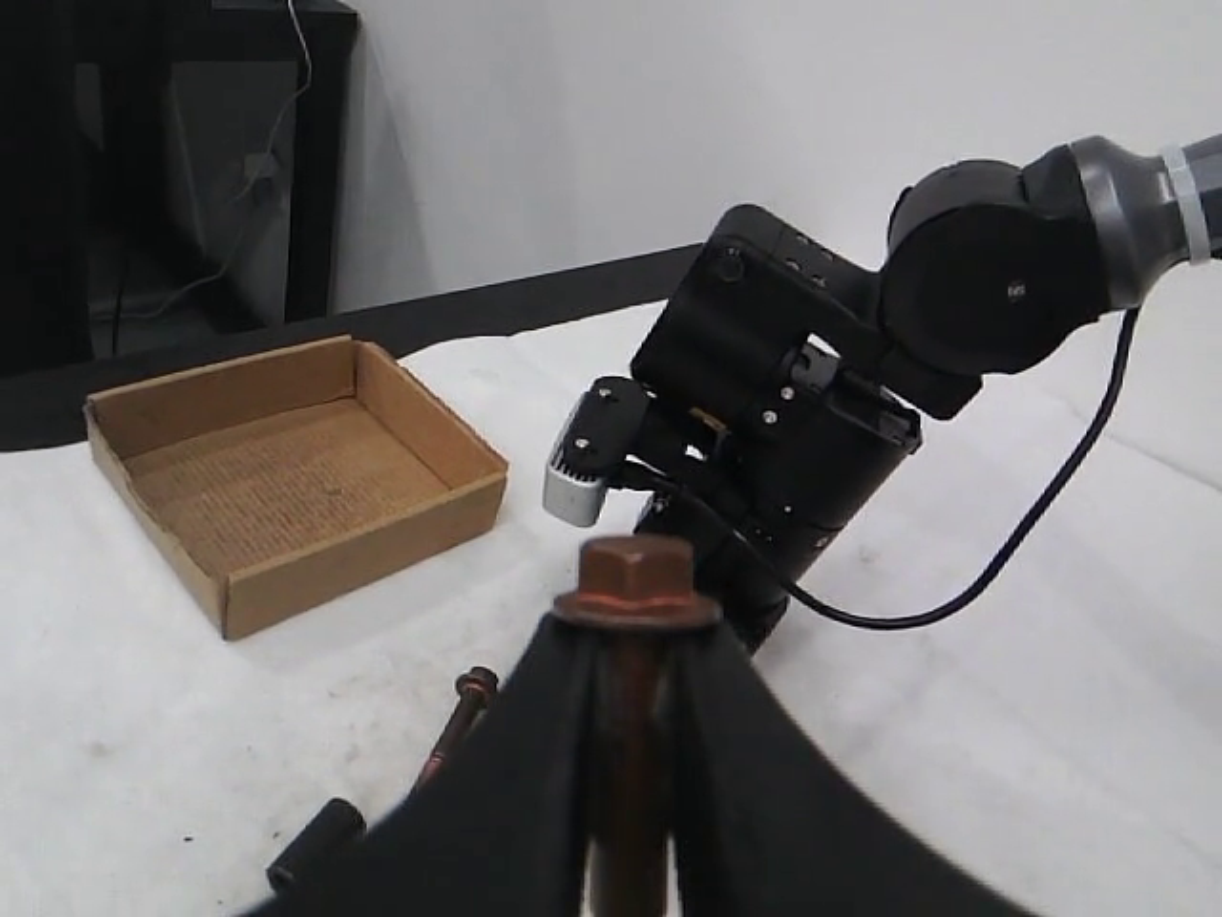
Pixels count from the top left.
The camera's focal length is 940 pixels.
The box measures 0.167 m across.
The distance between the lens and the rusty bolt at 634,577 is 0.107 m.
The camera sees the box at a depth of 0.520 m.
